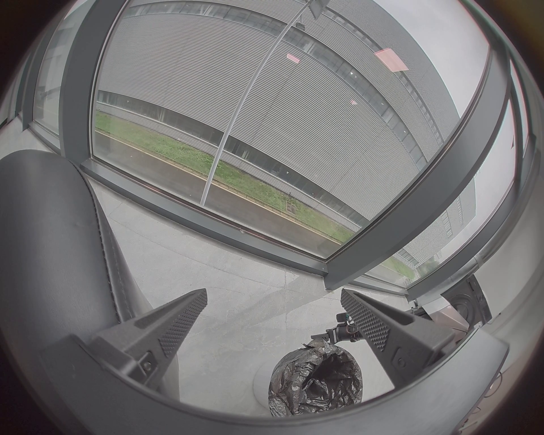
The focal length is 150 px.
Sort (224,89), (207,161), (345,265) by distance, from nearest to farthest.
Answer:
1. (224,89)
2. (207,161)
3. (345,265)

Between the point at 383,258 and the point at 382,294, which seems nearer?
the point at 383,258

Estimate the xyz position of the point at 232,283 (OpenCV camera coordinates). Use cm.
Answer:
(-12.9, 20.5, 44.1)

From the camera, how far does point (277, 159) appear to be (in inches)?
16.71

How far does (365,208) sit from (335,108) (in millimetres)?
388

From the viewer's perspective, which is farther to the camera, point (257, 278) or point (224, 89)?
point (257, 278)

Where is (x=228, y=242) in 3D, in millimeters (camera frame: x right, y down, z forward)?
(-158, 86, 518)

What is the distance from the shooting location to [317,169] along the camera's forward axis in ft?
1.461

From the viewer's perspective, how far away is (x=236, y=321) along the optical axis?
0.370 m

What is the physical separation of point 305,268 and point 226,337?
40.9 centimetres

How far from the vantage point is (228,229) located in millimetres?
525

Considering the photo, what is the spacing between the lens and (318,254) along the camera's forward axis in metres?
0.681

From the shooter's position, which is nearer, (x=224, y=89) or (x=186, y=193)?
(x=224, y=89)

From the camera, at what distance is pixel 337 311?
1.870ft

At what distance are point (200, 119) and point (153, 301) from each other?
0.503 meters

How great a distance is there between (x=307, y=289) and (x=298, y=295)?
61 mm

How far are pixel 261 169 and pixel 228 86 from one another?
0.256 meters

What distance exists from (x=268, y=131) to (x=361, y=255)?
0.581 metres

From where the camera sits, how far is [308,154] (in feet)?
1.358

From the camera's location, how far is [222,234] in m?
0.500

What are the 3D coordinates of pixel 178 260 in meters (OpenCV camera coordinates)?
(-0.286, 0.126, 0.393)

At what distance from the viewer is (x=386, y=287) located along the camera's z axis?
32.46 inches

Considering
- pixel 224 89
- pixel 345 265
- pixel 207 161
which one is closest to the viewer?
pixel 224 89
